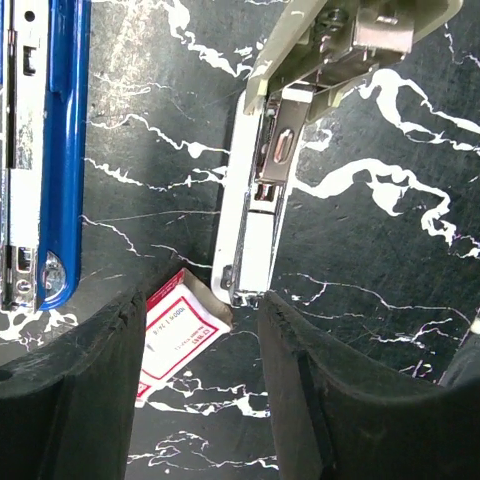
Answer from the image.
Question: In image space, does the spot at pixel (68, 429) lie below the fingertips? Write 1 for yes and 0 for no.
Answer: 1.

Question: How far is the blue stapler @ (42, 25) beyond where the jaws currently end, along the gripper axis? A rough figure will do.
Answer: Close to 8 centimeters.

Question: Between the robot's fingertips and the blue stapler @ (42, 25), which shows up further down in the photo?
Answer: The robot's fingertips are further down in the photo.

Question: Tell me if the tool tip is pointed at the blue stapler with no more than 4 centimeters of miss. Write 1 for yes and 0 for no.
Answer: 0

